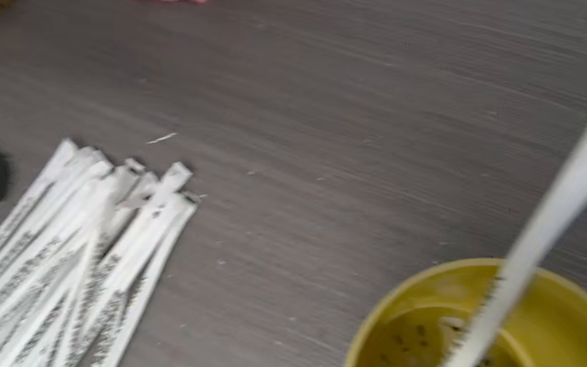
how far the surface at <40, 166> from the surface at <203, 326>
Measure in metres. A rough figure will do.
~0.20 m

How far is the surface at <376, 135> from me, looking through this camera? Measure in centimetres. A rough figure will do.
~38 cm

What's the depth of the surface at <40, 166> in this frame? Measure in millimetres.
~414 mm

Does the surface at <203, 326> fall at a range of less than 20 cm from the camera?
no

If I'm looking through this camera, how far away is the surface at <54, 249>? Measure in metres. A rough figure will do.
~0.38 m

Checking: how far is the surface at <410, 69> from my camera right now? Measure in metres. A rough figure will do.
~0.40 m

